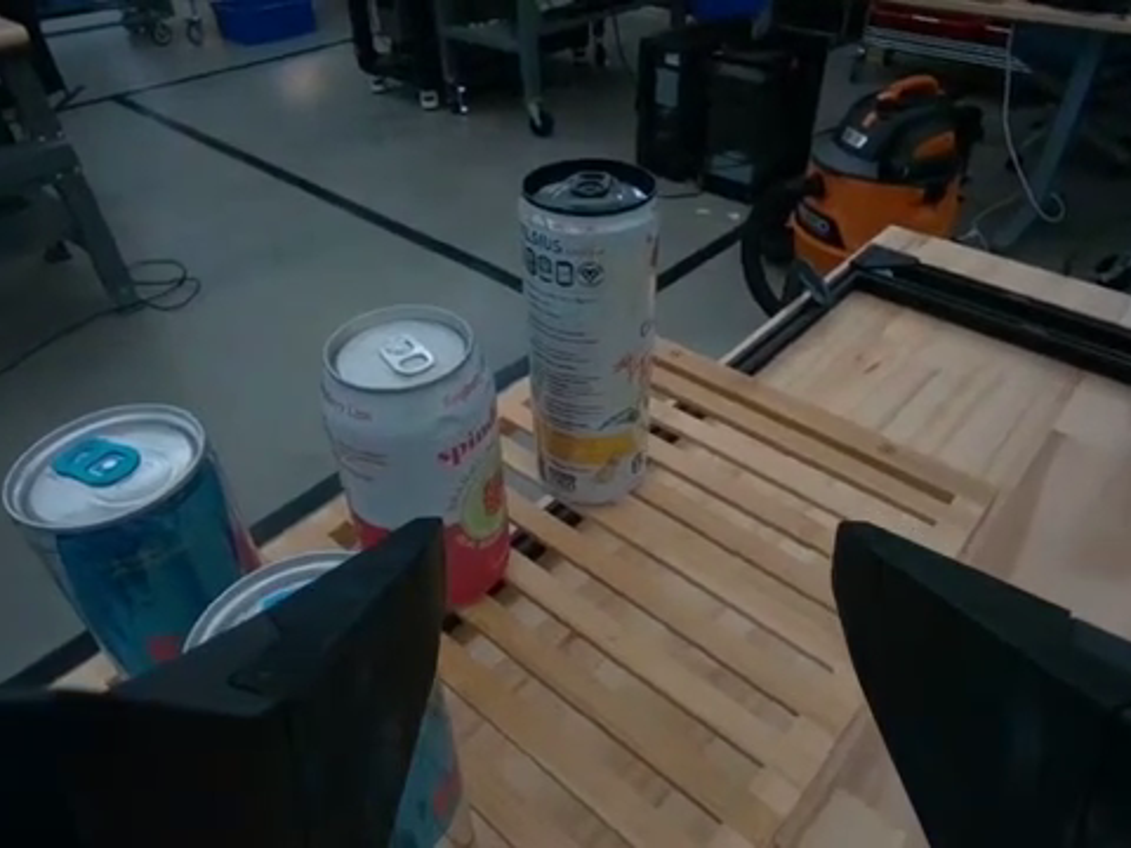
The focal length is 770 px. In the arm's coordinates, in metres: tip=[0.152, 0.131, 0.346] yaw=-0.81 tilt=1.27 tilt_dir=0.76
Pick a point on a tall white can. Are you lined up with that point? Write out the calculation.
Tall white can: at (587, 196)
Spot straight below the gripper: below the image
Offset right in the image ≈ -0.011 m
Offset up in the image ≈ 0.218 m
Image right, in the arm's axes = (cos(yaw), sin(yaw)) = (cos(-0.81), sin(-0.81)) = (0.689, -0.724)
Image up, in the arm's axes = (-sin(yaw), cos(yaw)) = (0.724, 0.689)
Move = offset right * image right + offset up * image up = -0.011 * (0.689, -0.724) + 0.218 * (0.724, 0.689) = (0.150, 0.158) m
Goal = tip + move = (0.152, 0.131) + (0.150, 0.158) = (0.302, 0.289) m
Length of the move = sqrt(0.150^2 + 0.158^2) = 0.218 m
Lined up (within 0.02 m)? 0.218 >= 0.02, so no
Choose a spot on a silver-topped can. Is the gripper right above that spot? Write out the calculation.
Silver-topped can: at (434, 811)
Spot straight below the gripper: below the image
Offset right in the image ≈ -0.057 m
Offset up in the image ≈ 0.032 m
Image right, in the arm's axes = (cos(yaw), sin(yaw)) = (cos(-0.81), sin(-0.81)) = (0.689, -0.724)
Image up, in the arm's axes = (-sin(yaw), cos(yaw)) = (0.724, 0.689)
Move = offset right * image right + offset up * image up = -0.057 * (0.689, -0.724) + 0.032 * (0.724, 0.689) = (-0.016, 0.063) m
Goal = tip + move = (0.152, 0.131) + (-0.016, 0.063) = (0.136, 0.194) m
Length of the move = sqrt((-0.016)^2 + 0.063^2) = 0.065 m
Lined up (within 0.02 m)? 0.065 >= 0.02, so no
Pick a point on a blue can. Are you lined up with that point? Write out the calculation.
Blue can: at (116, 493)
Spot straight below the gripper: below the image
Offset right in the image ≈ -0.138 m
Offset up in the image ≈ 0.078 m
Image right, in the arm's axes = (cos(yaw), sin(yaw)) = (cos(-0.81), sin(-0.81)) = (0.689, -0.724)
Image up, in the arm's axes = (-sin(yaw), cos(yaw)) = (0.724, 0.689)
Move = offset right * image right + offset up * image up = -0.138 * (0.689, -0.724) + 0.078 * (0.724, 0.689) = (-0.039, 0.154) m
Goal = tip + move = (0.152, 0.131) + (-0.039, 0.154) = (0.113, 0.285) m
Length of the move = sqrt((-0.039)^2 + 0.154^2) = 0.159 m
Lined up (within 0.02 m)? 0.159 >= 0.02, so no
